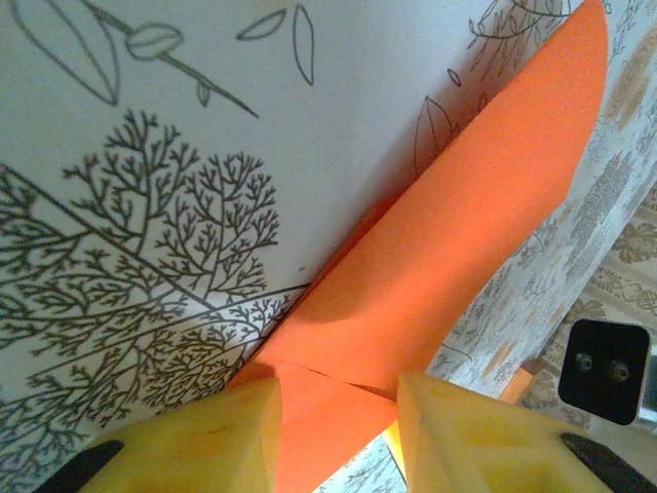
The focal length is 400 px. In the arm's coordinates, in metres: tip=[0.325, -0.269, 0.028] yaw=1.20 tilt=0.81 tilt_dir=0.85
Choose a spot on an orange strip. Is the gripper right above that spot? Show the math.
Orange strip: at (375, 320)
Going straight down, the gripper lands at: (309, 366)
Gap right in the picture: about 0.022 m
Gap up in the picture: about 0.002 m
Picture right, in the arm's axes = (cos(yaw), sin(yaw)) = (cos(1.20), sin(1.20)) = (0.362, 0.932)
Picture up, in the arm's axes = (-sin(yaw), cos(yaw)) = (-0.932, 0.362)
Move = gap right * picture right + gap up * picture up = 0.022 * (0.362, 0.932) + 0.002 * (-0.932, 0.362) = (0.006, 0.021) m
Target = tip + move = (0.325, -0.269) + (0.006, 0.021) = (0.331, -0.248) m
Distance to move = sqrt(0.006^2 + 0.021^2) = 0.022 m
Lined up (within 0.02 m)? 0.022 >= 0.02, so no
